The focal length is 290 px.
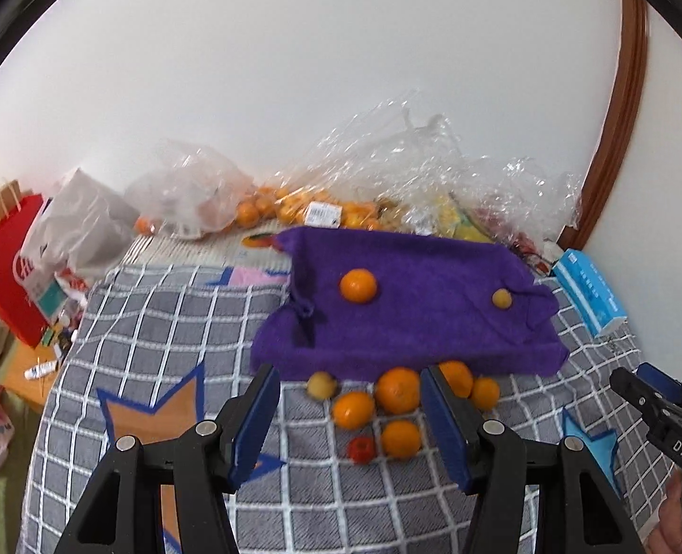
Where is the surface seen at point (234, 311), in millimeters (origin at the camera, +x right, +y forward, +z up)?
(-119, 309, -38)

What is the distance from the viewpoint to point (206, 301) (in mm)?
315

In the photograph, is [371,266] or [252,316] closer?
[252,316]

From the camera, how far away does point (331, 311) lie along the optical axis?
325 mm

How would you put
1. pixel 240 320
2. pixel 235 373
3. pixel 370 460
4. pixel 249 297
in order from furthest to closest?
pixel 249 297, pixel 240 320, pixel 235 373, pixel 370 460

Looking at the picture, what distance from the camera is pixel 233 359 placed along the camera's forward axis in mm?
258

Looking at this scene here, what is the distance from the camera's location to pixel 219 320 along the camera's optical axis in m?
0.298

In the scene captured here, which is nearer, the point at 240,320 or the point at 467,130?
the point at 240,320

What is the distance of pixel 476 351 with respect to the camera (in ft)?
0.863

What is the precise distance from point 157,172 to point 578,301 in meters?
0.638

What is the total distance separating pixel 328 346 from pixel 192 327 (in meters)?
0.150

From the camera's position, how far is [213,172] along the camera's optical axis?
31.6cm

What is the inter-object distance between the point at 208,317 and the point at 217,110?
0.343m

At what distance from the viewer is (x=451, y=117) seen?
0.438 m

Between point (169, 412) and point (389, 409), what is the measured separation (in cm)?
19.9

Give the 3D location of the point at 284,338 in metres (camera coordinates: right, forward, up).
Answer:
(-0.049, 0.248, -0.054)

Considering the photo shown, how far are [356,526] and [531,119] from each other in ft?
2.246

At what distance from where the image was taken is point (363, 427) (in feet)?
0.753

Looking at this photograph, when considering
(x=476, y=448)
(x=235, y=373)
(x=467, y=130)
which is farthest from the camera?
(x=467, y=130)

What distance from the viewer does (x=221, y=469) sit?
5.9cm

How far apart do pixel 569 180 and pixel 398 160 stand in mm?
379

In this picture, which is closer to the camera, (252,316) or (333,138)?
(252,316)

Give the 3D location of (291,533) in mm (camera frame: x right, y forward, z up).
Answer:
(-38, 146, -183)
